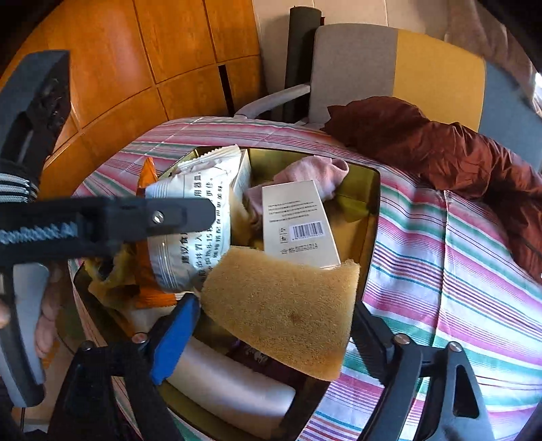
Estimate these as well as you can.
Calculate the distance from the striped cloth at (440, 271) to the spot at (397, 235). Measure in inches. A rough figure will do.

3

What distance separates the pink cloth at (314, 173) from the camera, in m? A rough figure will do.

0.21

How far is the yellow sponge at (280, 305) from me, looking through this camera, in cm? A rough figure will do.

10

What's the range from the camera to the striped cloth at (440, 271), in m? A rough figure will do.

0.17

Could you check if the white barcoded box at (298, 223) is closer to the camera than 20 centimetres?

Yep.

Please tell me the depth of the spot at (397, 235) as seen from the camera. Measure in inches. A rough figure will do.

8

